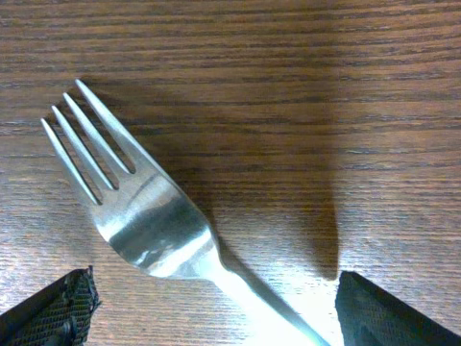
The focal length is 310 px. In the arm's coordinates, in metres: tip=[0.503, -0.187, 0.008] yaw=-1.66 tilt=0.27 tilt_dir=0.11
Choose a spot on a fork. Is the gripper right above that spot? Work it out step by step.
Fork: at (152, 224)
Going straight down, the gripper lands at: (213, 272)
Gap right in the picture ≈ -0.019 m
Gap up in the picture ≈ 0.018 m
Picture right, in the arm's axes = (cos(yaw), sin(yaw)) = (cos(-1.66), sin(-1.66)) = (-0.089, -0.996)
Picture up, in the arm's axes = (-sin(yaw), cos(yaw)) = (0.996, -0.089)
Move = gap right × picture right + gap up × picture up = -0.019 × (-0.089, -0.996) + 0.018 × (0.996, -0.089) = (0.020, 0.017) m
Goal = tip + move = (0.503, -0.187) + (0.020, 0.017) = (0.523, -0.170) m
Distance to move = √(0.020² + 0.017²) = 0.026 m
Lined up (within 0.02 m)? 0.026 ≥ 0.02, so no
